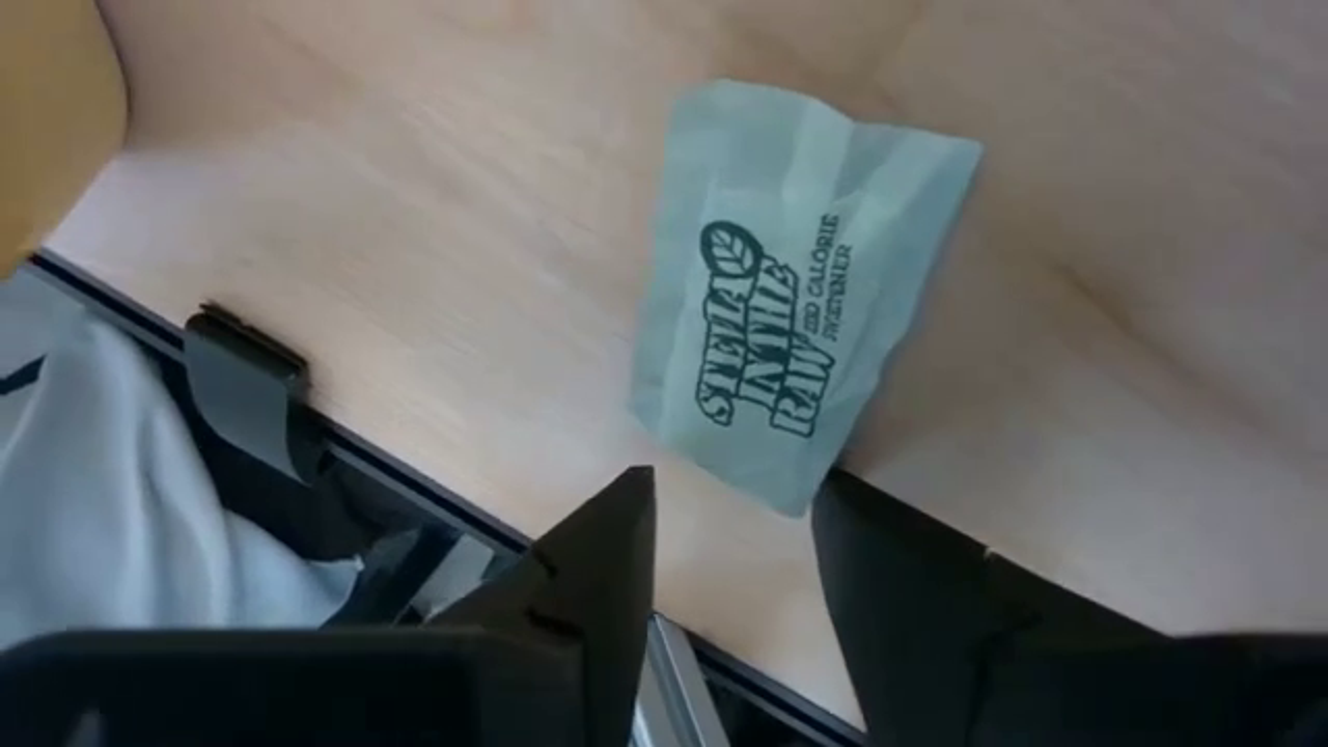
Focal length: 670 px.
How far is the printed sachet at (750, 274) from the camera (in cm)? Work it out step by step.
Real size ≈ 3.5 cm
Opposite edges: (655, 236), (903, 337)
Apparent size = √((903 − 655)² + (337 − 236)²) = 268 px
Depth = focal length × real size ÷ apparent size = 670 × 3.5 ÷ 268 = 8.8 cm
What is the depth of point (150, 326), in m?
0.150
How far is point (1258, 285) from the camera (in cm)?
6.6
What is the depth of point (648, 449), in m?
0.120
